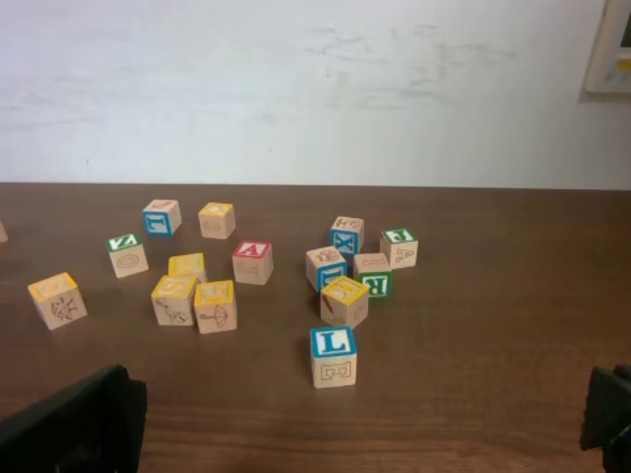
The spot at (477, 410) lies at roughly 11.3 in from the camera.
Out of the spot at (133, 427) and the spot at (247, 225), closest to the camera is the spot at (133, 427).
The spot at (401, 283) appears at a camera distance of 16.4 in.
